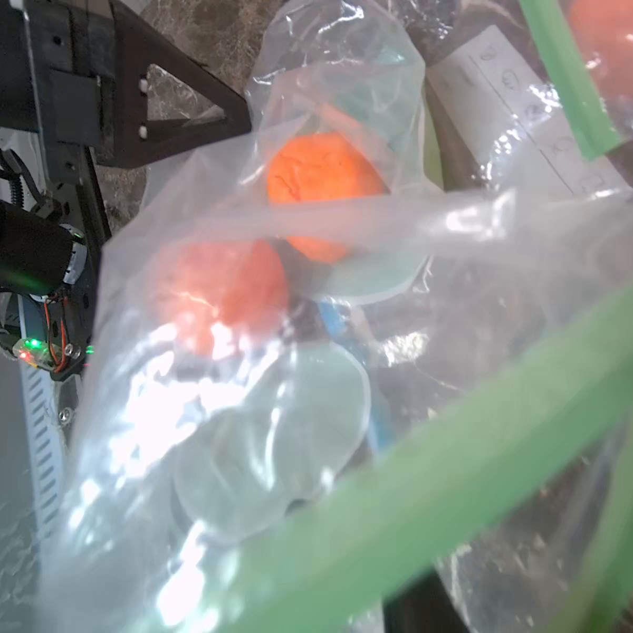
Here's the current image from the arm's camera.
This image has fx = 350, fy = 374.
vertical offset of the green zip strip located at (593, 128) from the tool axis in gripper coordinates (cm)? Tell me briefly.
Shift 8.7 centimetres up.

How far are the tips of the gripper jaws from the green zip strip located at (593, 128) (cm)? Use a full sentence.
The distance from the fingertips to the green zip strip located at (593, 128) is 15.8 centimetres.

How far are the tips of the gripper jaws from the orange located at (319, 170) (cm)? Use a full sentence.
The distance from the fingertips to the orange located at (319, 170) is 15.3 centimetres.

